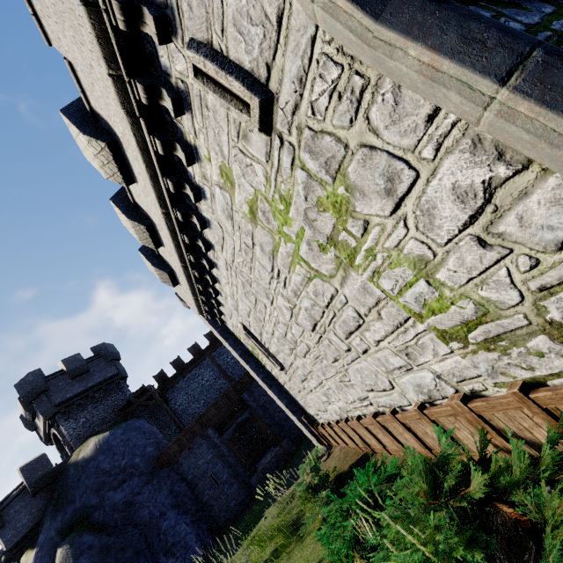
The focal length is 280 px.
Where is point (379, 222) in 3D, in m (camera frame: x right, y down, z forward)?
(1.12, -0.68, 3.20)

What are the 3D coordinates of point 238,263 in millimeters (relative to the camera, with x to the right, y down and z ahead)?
(-1107, -468, 7305)

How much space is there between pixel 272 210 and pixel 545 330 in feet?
12.2

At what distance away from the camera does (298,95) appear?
2969 millimetres

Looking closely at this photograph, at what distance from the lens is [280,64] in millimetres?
2906

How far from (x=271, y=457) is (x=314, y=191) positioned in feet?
56.9

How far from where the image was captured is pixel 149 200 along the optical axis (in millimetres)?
7898

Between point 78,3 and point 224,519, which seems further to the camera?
point 224,519

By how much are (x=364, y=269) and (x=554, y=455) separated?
255cm

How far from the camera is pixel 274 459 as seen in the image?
16.7 meters

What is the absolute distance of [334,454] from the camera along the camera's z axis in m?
10.2

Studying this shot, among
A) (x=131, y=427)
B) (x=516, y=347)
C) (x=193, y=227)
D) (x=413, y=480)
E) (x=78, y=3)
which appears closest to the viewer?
(x=516, y=347)

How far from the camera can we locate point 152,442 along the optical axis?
18.8m

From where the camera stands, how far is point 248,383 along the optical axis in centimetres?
2016

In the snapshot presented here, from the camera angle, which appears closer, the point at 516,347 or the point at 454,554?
the point at 454,554

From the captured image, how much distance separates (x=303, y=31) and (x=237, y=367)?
27411mm

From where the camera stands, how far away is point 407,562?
249 cm

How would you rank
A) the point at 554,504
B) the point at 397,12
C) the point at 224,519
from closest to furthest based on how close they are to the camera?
the point at 397,12 < the point at 554,504 < the point at 224,519

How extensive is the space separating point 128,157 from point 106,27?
10.2 ft

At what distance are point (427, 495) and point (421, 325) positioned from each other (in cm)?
187

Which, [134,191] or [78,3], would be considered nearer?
[78,3]

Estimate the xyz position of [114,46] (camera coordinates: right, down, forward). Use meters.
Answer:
(-2.51, -3.54, 4.23)

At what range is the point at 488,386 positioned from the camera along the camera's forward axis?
3559mm
